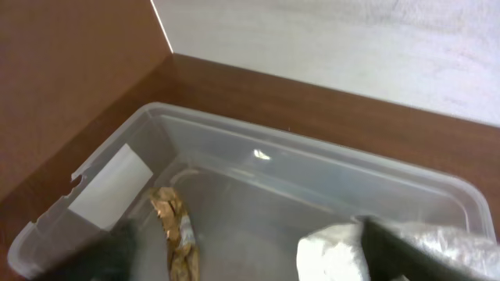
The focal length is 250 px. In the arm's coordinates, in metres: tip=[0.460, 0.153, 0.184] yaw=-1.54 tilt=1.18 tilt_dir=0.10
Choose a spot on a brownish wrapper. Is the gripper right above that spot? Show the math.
Brownish wrapper: at (183, 254)
Spot straight below the gripper: below the image
Gap right in the image ≈ -0.089 m
Gap up in the image ≈ 0.042 m
Image right, in the arm's axes = (cos(yaw), sin(yaw)) = (cos(-1.54), sin(-1.54)) = (0.031, -1.000)
Image up, in the arm's axes = (-sin(yaw), cos(yaw)) = (1.000, 0.031)
Move = gap right × image right + gap up × image up = -0.089 × (0.031, -1.000) + 0.042 × (1.000, 0.031) = (0.039, 0.090) m
New position = tip + move = (0.460, 0.153) + (0.039, 0.090) = (0.499, 0.243) m
Distance to move = √(0.039² + 0.090²) = 0.098 m
Lined up (within 0.02 m)? 0.098 ≥ 0.02, so no
